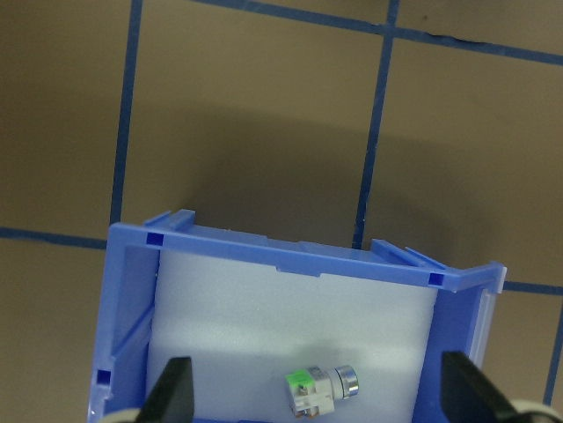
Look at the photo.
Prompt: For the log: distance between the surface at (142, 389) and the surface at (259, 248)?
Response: 8.8 inches

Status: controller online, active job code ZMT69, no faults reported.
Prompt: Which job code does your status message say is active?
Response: ZMT69

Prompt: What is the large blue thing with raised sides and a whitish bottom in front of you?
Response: It is a plastic bin.

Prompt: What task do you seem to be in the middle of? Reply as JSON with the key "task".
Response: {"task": "reaching into a container to pick up a small object"}

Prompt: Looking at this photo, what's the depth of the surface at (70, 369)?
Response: 16.2 inches

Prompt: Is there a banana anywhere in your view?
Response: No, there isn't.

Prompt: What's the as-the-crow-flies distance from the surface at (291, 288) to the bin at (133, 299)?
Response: 6.1 inches

